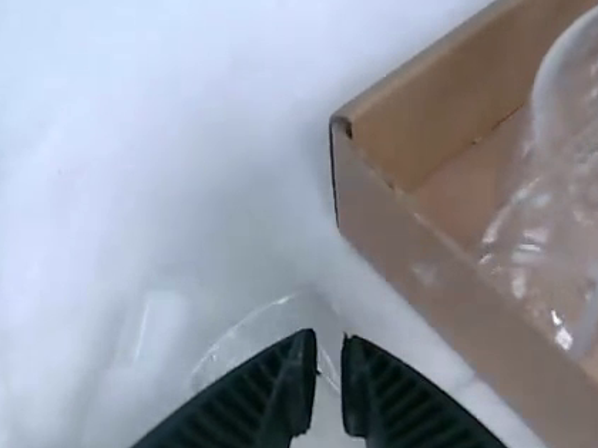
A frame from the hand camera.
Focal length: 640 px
What's the range from the camera to the spot at pixel (155,34)? I need it in cm.
19.9

What's the range from the camera to the spot at pixel (397,295)? I need it in cm.
16.3

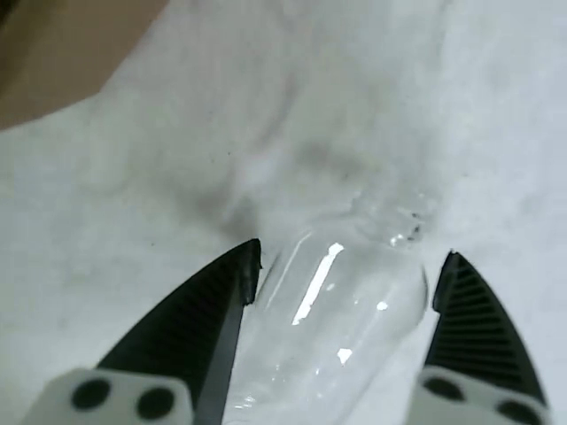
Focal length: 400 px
What's the range from the camera to the spot at pixel (54,258)? I need it in cm.
13.2

What's the range from the camera to the spot at pixel (500,355)? I need it in cm.
8.5

